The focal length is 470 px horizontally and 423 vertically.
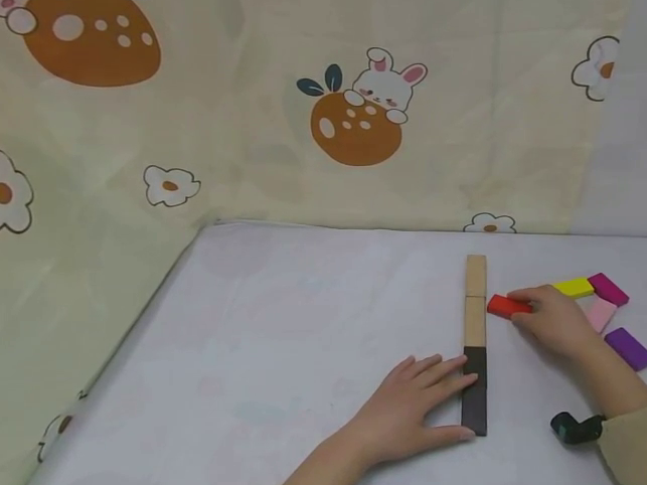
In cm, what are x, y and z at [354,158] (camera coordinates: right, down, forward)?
(4.5, -13.8, 69.9)

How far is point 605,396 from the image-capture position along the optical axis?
1.475 feet

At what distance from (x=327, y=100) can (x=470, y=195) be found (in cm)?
26.6

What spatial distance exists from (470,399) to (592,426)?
0.465ft

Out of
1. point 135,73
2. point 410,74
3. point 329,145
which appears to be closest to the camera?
point 410,74

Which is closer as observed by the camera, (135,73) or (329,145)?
(135,73)

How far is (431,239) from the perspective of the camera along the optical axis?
770 mm

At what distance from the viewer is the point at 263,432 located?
59.6 cm

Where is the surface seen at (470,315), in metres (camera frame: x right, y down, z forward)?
(0.204, 0.116, 0.638)

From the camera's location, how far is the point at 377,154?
679 millimetres

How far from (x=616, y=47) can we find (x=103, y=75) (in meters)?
0.606

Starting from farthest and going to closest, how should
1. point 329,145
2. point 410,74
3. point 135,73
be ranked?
point 329,145 > point 135,73 > point 410,74

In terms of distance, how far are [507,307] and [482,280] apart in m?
0.066

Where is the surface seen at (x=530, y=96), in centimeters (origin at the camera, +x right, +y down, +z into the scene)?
(25.9, -20.8, 55.3)

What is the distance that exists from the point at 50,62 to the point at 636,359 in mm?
781

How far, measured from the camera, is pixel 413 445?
1.665 feet

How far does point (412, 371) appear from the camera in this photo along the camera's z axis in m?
0.575

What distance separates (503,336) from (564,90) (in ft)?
1.204

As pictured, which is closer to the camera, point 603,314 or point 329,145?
point 603,314

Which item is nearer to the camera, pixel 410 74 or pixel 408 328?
pixel 410 74

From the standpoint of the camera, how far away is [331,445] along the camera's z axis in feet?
1.675

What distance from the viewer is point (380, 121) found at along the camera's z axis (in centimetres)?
62.3

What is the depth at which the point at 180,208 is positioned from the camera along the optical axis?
0.838 meters
